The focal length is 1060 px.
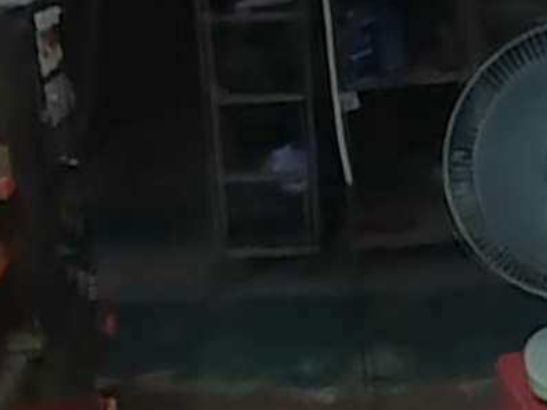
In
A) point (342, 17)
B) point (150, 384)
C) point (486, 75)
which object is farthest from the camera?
point (150, 384)

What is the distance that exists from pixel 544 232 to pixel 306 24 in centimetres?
96.5

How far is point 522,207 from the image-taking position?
59.27 inches

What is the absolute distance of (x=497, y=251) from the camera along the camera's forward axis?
1.50m

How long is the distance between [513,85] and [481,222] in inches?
7.94

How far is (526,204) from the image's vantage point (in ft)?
4.98

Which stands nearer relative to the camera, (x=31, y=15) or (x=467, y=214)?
(x=31, y=15)

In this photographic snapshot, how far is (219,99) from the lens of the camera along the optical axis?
2.52m

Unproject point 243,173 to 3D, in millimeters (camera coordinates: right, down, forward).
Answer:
(-81, -84, 2862)

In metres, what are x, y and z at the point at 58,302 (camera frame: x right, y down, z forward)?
(-0.251, 0.115, 1.271)

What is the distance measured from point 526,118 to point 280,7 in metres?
0.99

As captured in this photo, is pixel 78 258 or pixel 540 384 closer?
pixel 78 258

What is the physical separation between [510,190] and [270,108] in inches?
55.25

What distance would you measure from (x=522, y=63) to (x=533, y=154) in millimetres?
167

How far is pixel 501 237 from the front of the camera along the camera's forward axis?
4.930 ft

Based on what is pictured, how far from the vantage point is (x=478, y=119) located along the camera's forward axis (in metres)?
1.39

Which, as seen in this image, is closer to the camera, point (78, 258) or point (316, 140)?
point (78, 258)

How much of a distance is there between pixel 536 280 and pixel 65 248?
702mm

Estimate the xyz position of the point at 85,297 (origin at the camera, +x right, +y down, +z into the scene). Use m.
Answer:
(-0.226, 0.111, 1.302)

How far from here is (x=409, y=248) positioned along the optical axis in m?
2.96

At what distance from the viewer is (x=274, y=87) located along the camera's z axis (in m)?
2.71

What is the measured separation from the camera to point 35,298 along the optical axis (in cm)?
123.0

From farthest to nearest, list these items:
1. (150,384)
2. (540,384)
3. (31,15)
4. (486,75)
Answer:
(150,384)
(540,384)
(486,75)
(31,15)
